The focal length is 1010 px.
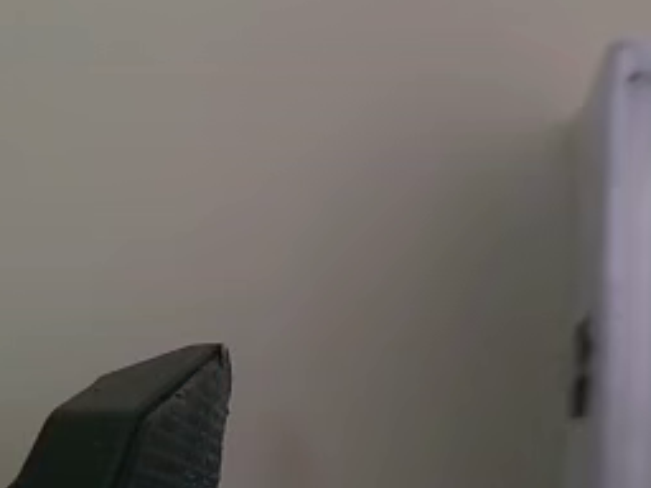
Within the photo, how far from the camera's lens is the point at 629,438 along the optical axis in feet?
0.36

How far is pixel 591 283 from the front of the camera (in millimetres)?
116

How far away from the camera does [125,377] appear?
8.9 centimetres

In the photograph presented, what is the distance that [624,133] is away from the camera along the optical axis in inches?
4.69
